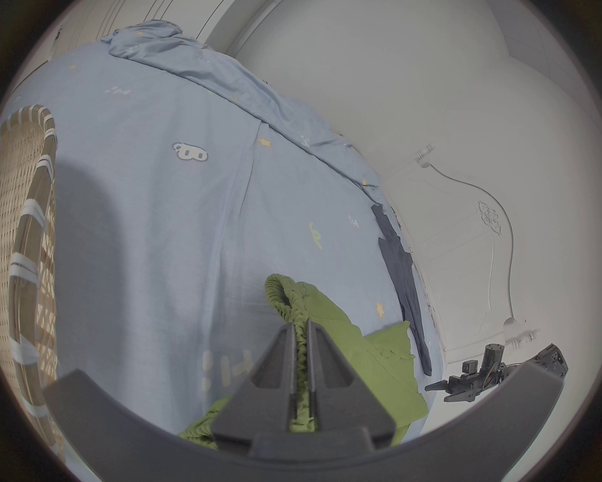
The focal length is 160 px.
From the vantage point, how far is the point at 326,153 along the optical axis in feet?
1.684

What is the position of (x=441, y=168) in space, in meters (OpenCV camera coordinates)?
(0.996, -0.517, 0.867)

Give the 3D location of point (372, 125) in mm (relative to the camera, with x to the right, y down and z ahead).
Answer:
(694, -1132, 1304)

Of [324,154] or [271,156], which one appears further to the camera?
[324,154]

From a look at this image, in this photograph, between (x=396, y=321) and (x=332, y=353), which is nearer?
(x=332, y=353)

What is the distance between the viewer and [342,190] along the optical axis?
509mm

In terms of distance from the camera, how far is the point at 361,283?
32.0 centimetres

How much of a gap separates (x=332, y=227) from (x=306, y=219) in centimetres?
8.0

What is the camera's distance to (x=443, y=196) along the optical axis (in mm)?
827

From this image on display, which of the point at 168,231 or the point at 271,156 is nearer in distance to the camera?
the point at 168,231

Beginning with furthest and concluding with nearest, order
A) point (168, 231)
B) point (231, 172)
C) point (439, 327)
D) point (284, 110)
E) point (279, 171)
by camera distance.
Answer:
point (439, 327) > point (284, 110) > point (279, 171) > point (231, 172) > point (168, 231)

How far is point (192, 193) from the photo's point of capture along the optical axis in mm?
158

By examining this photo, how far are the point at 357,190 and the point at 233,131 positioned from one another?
21.06 inches

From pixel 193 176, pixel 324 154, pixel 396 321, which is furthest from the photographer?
pixel 324 154

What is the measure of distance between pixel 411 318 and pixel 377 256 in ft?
0.768

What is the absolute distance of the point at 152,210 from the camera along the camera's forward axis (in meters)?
0.120

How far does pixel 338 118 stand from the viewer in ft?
4.115

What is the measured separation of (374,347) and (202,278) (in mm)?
266

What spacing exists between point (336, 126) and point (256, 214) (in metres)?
1.576

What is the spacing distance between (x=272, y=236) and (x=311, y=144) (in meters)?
0.391

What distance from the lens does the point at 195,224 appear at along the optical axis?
0.484 feet

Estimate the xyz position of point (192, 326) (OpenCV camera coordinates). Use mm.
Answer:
(-88, 69, 107)

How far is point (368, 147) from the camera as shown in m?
1.531
